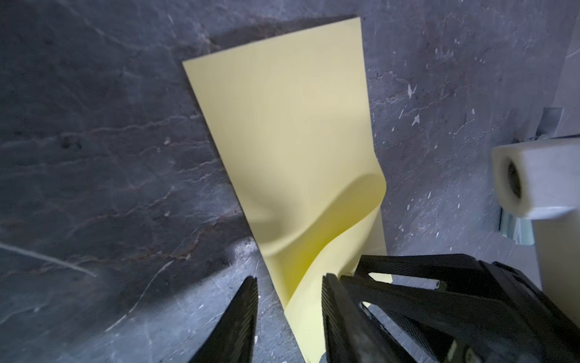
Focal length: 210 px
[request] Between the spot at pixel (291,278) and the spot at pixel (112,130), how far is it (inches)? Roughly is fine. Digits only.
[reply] 4
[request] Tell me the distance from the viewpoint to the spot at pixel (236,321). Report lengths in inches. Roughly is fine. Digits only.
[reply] 3
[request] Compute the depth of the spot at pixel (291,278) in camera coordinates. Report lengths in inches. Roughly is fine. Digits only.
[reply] 5
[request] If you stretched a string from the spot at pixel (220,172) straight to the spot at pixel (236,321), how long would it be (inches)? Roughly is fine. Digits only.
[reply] 2
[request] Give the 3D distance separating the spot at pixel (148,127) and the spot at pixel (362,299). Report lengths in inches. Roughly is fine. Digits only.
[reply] 5
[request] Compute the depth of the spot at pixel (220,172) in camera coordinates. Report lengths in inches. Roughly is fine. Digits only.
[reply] 4
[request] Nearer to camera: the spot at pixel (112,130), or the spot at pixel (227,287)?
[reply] spot at pixel (112,130)
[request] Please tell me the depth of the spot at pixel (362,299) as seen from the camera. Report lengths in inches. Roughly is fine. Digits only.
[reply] 5
